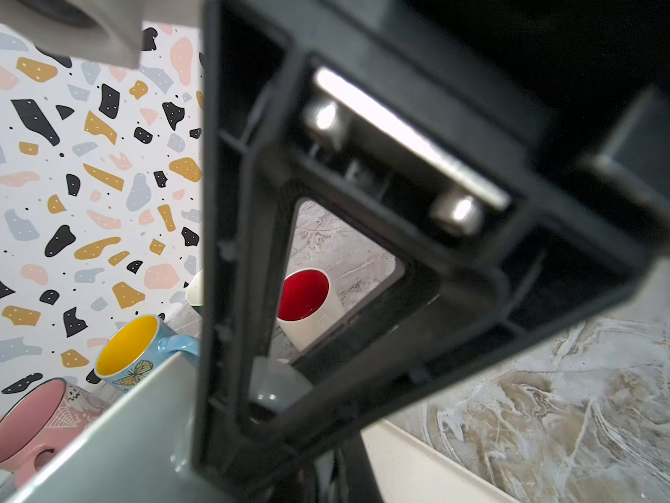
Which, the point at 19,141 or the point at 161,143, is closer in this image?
the point at 19,141

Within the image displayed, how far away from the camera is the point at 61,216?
0.435 m

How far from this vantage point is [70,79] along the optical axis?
0.426 metres

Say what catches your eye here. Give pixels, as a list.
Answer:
- grey mug (279, 385)

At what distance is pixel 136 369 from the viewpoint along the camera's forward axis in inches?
12.54

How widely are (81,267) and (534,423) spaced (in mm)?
652

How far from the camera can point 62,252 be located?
0.440 meters

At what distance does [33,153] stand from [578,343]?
730 millimetres

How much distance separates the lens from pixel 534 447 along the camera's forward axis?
24.3 cm

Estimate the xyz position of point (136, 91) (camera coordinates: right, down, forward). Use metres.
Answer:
(-0.340, -0.256, 0.489)

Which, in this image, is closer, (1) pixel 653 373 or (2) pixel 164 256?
(1) pixel 653 373

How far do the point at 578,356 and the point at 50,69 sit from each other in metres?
0.748

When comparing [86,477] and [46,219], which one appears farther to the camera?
[46,219]

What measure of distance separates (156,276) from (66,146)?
0.239 meters

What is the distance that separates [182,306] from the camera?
23.46 inches

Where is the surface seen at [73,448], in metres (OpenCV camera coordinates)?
(-0.057, 0.040, 0.058)

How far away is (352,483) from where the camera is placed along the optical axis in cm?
6.0

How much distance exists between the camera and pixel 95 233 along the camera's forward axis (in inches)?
18.50
